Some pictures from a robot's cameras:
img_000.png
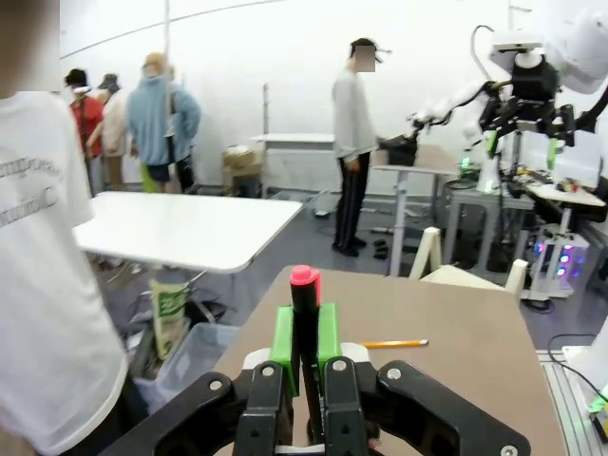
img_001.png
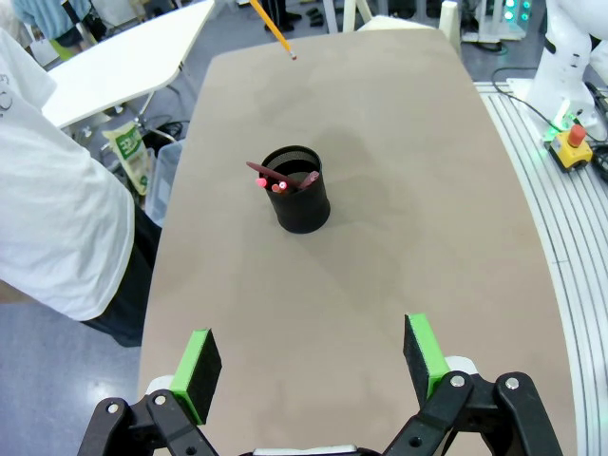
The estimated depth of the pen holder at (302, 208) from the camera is 0.45 meters.
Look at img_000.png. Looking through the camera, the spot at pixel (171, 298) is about 1.72 meters away.
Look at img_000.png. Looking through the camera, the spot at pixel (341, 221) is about 2.84 meters away.
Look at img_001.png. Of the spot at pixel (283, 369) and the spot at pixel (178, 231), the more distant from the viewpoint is the spot at pixel (178, 231).
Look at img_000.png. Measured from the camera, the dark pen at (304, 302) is 0.15 meters away.
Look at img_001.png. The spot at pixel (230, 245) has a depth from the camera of 0.52 meters.
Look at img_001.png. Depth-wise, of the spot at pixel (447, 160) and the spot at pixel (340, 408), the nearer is the spot at pixel (340, 408).
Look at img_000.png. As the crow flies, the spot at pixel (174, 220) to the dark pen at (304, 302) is 1.17 meters.
